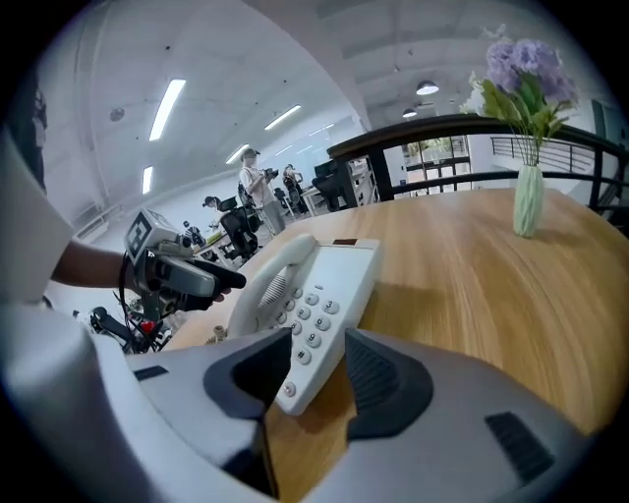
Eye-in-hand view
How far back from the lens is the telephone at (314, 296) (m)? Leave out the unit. 0.168
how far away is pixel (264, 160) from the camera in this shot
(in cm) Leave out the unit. 470.2
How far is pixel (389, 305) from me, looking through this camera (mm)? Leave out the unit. 176
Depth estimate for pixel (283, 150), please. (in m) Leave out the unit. 4.392
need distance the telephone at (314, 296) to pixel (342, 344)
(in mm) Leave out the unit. 61
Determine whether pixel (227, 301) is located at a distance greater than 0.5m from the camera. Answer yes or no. no
